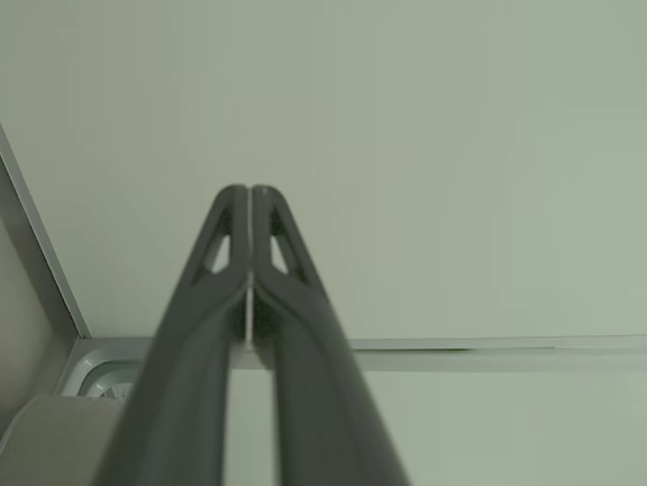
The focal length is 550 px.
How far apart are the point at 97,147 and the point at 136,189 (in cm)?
8.0

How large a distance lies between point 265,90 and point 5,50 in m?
0.321

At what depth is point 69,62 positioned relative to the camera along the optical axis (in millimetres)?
603

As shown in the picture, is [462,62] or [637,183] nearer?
[462,62]

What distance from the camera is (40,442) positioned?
24.73 inches

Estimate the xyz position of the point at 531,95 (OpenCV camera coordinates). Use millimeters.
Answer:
(234, -168, 643)

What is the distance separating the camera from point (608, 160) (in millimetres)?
701

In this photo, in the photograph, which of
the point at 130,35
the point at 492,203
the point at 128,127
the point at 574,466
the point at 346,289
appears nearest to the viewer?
the point at 130,35

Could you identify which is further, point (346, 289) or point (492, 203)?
point (346, 289)

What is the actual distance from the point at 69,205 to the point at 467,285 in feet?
1.941

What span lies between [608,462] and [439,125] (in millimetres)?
833

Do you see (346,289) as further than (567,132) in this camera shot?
Yes

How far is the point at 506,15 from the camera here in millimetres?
581

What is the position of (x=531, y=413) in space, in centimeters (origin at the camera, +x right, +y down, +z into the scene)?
(36.1, 29.3, 106.8)

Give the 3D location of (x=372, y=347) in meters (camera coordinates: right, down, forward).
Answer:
(0.079, 0.166, 0.948)

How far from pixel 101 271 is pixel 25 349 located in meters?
0.196

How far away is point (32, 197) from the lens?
0.736 m

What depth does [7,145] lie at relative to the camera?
0.678 meters

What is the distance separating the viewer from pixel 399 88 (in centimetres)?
63.9

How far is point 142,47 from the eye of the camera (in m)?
0.595

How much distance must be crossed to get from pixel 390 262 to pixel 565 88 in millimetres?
324

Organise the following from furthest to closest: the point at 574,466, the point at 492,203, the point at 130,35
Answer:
the point at 574,466, the point at 492,203, the point at 130,35

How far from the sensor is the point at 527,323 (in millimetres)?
915
